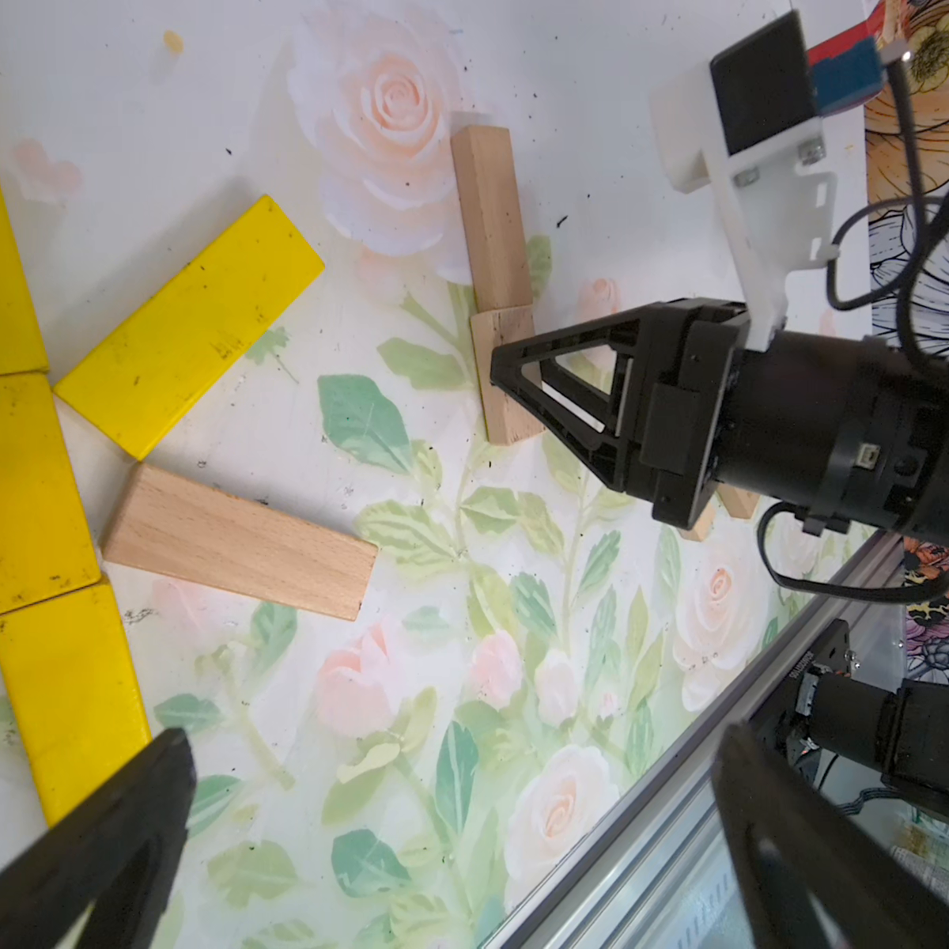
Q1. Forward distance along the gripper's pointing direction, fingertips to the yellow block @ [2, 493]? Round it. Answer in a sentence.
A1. The axial distance from the jaws to the yellow block @ [2, 493] is 6 centimetres.

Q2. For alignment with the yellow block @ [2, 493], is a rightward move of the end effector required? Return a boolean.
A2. false

